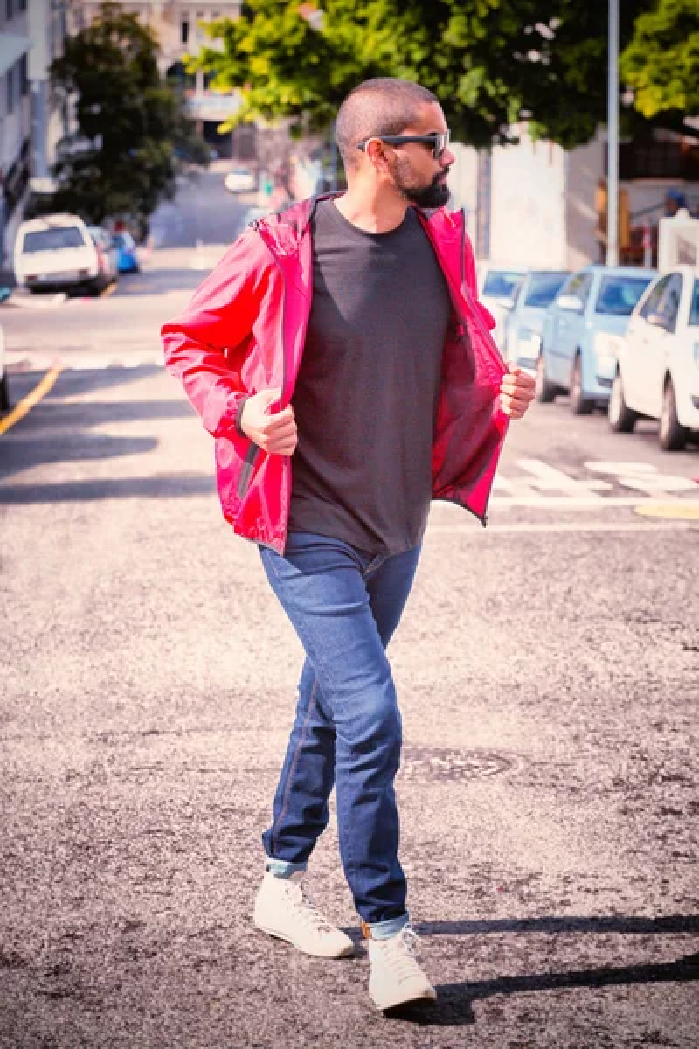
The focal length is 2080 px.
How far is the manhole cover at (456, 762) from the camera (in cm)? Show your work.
Endpoints: (402, 762), (513, 767)
True span ≈ 36.9 cm
Apparent span = √((513 - 402)² + (767 - 762)²) = 111 px
Depth = focal length × true span / apparent span = 2080 × 36.9 / 111 = 691.5 cm
